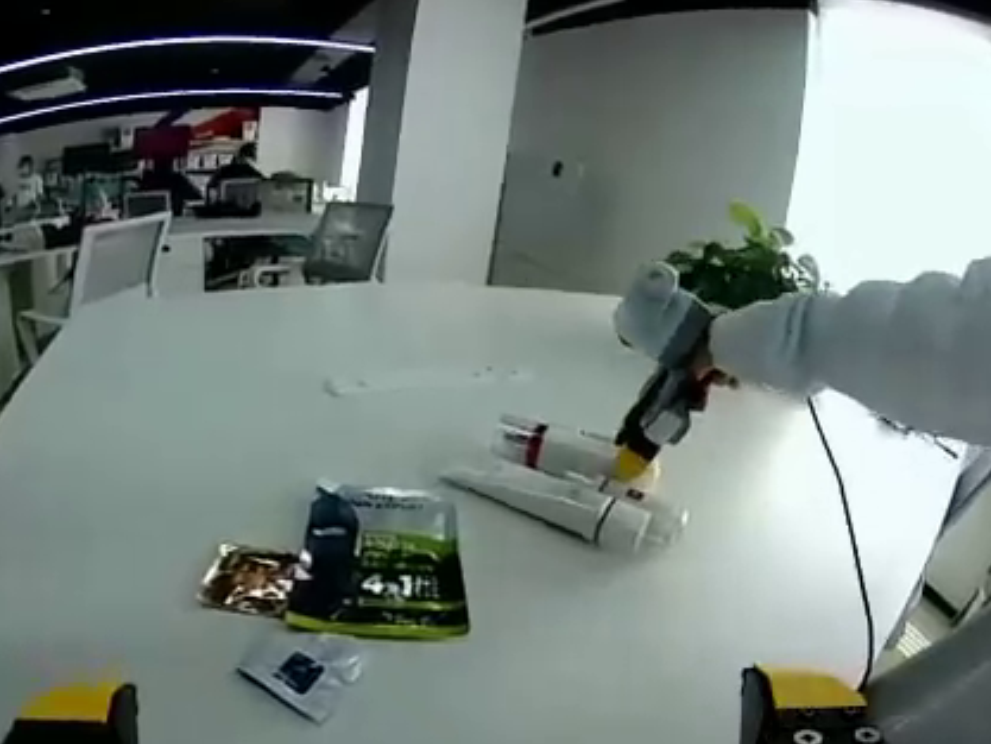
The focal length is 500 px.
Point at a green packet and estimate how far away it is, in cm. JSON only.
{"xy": [379, 566], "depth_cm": 34.5}
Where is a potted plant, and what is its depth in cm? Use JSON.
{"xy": [745, 272], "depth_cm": 87.7}
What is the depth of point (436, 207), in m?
2.754
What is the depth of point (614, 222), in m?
2.878
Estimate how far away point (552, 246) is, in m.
3.317
